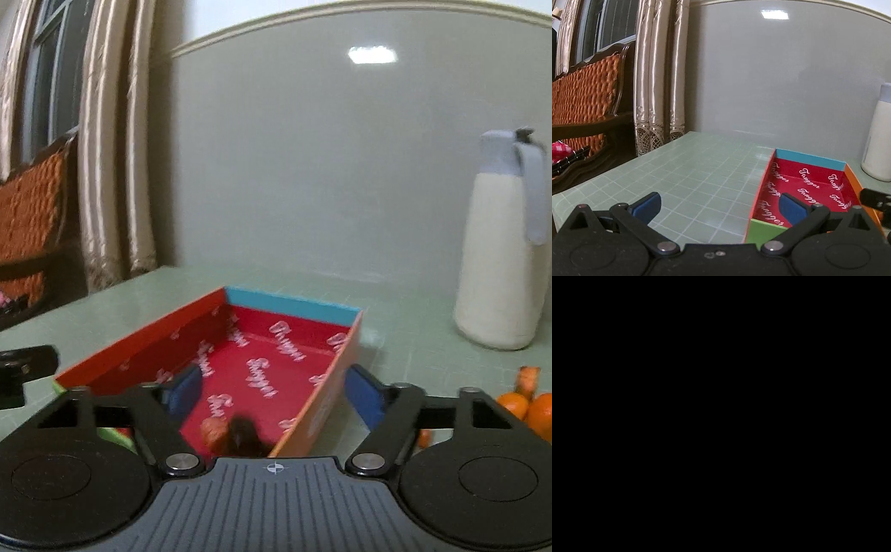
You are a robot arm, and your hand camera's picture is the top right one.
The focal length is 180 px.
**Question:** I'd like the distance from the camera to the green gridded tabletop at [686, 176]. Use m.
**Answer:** Approximately 0.357 m.

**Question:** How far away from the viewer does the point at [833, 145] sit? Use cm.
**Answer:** Approximately 52.7 cm.

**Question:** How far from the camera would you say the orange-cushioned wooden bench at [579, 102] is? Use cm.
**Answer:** Approximately 78.5 cm.

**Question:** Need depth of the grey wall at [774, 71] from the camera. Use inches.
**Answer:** Approximately 22.1 in.

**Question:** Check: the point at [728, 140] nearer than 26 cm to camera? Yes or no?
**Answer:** No.

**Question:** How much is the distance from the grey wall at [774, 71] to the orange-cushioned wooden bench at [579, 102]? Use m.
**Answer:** Approximately 1.001 m.

